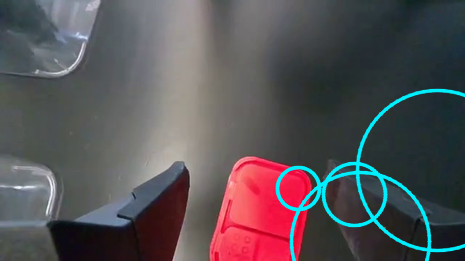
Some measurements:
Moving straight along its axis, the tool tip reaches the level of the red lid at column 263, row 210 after 1 cm.
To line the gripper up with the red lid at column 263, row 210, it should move 1 cm to the right and 3 cm down.
